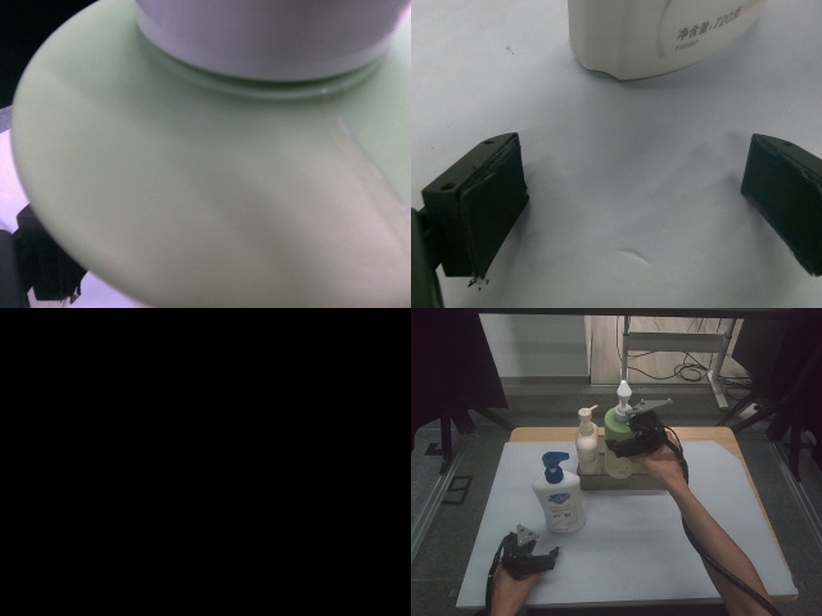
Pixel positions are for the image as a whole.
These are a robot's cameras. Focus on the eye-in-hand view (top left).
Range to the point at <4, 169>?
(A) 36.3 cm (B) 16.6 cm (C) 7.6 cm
A
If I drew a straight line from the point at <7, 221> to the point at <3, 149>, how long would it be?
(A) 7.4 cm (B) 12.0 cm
B
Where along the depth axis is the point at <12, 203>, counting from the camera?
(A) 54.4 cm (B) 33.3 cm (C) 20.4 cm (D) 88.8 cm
B
